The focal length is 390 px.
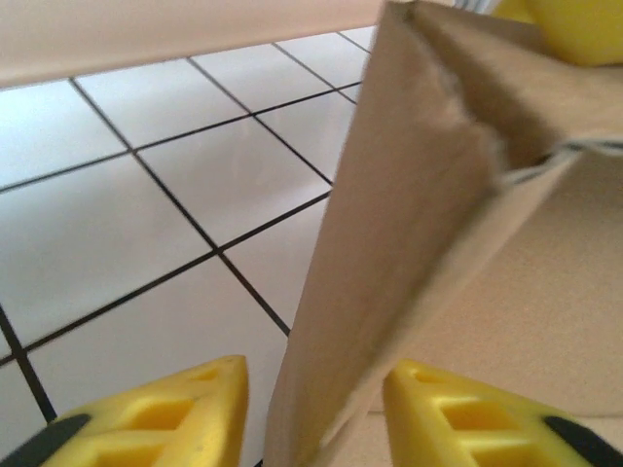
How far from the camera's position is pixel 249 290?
206mm

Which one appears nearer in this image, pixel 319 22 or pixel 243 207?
pixel 243 207

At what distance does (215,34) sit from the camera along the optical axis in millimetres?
380

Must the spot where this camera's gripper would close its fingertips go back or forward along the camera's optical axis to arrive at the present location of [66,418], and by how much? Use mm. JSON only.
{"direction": "back", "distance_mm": 31}

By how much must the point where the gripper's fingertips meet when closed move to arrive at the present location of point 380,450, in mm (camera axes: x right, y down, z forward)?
(29, 60, 73)

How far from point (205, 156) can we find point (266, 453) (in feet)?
0.625

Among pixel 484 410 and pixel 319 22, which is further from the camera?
pixel 319 22

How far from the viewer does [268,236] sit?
232 millimetres

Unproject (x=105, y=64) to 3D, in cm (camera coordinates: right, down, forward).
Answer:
(-16.9, -14.2, 31.6)

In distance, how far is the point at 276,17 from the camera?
419mm

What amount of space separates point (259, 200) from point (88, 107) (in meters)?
0.147

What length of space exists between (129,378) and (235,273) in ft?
0.235

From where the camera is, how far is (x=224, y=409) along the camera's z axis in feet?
0.236

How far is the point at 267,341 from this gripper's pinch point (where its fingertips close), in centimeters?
10.0

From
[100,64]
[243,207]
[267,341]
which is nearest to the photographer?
[267,341]

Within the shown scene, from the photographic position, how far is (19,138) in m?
0.241

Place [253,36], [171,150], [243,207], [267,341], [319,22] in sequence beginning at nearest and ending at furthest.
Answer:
[267,341]
[243,207]
[171,150]
[253,36]
[319,22]

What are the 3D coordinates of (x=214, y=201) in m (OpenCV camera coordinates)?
(-0.059, -0.021, 0.241)

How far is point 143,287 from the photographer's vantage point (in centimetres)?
19.4

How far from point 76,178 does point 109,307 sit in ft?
0.311

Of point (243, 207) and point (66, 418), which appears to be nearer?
point (66, 418)

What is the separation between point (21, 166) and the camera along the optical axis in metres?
0.227

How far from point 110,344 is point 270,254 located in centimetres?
9.3

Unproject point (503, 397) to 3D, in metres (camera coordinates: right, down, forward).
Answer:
(0.036, 0.030, 0.071)

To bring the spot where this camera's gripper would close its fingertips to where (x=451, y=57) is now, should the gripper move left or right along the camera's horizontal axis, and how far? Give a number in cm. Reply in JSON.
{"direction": "right", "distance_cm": 2.2}

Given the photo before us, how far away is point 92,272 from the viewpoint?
0.633ft

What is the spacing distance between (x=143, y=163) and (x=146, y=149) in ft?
0.049
